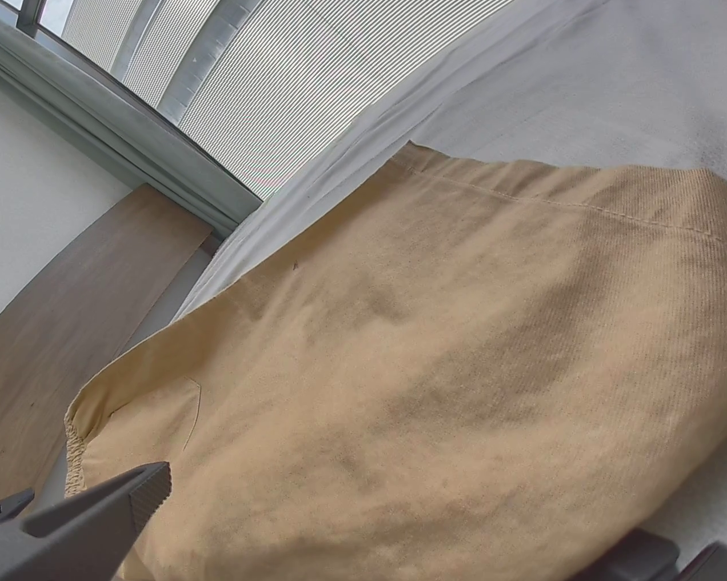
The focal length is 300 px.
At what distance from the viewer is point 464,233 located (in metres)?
0.12

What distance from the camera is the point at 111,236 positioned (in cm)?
84.8

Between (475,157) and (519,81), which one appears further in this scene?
(519,81)

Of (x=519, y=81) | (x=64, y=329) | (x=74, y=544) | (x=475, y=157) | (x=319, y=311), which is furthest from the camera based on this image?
(x=64, y=329)

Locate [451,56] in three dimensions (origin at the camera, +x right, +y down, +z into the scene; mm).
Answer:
(195, -468, 517)

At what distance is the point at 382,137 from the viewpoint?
1.289 feet

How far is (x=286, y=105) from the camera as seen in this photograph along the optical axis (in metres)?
0.98

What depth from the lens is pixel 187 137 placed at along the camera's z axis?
3.426 ft

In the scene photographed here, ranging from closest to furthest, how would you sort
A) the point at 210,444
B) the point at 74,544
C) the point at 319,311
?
the point at 74,544 < the point at 210,444 < the point at 319,311

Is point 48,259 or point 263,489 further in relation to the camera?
point 48,259

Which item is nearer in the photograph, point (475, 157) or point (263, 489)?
point (263, 489)

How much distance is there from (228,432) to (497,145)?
0.22 meters

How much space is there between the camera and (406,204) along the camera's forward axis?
6.85 inches

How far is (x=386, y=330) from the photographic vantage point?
0.355 feet

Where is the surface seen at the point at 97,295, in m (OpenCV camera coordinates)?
(-0.860, -0.002, 0.730)

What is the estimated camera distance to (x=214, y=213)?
3.812ft

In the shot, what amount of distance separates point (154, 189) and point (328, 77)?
34.17 inches

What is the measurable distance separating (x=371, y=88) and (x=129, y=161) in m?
1.02

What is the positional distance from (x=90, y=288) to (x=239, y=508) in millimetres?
1067

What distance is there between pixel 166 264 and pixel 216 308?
3.208 feet

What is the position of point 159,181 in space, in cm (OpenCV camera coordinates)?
(-83.7, -48.1, 103.2)

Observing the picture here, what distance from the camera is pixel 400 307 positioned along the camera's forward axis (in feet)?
0.37

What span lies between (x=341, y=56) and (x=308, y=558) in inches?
46.36
